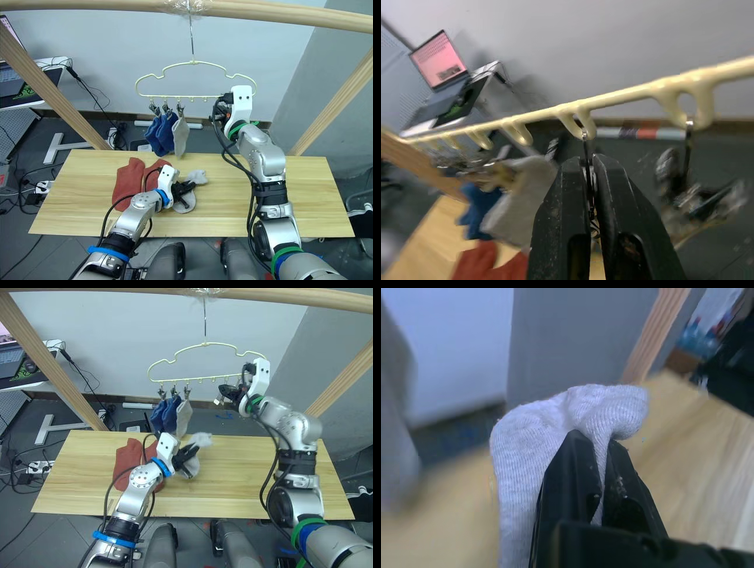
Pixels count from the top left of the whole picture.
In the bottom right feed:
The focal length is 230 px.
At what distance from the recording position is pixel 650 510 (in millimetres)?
62

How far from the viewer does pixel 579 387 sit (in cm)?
12.7

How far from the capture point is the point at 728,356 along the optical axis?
883mm

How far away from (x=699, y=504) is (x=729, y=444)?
0.392ft

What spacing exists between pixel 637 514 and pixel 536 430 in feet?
0.201

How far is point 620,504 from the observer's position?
0.062 m

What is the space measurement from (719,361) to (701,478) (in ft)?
2.749

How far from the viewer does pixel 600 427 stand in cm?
7.9

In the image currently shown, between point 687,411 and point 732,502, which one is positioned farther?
point 687,411

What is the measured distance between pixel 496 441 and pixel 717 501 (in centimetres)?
24.1

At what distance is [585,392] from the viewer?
119 mm

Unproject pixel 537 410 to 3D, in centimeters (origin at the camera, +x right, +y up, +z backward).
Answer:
(-1.7, 0.9, -12.5)

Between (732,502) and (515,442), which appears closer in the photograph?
(515,442)

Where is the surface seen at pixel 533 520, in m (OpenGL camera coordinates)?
(-0.012, -0.032, -0.078)

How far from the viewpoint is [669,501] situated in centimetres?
23.8

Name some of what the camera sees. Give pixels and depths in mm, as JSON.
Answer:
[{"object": "sock", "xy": [556, 439], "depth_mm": 102}]

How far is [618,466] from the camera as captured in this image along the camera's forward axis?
6.9 centimetres

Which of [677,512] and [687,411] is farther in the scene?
[687,411]
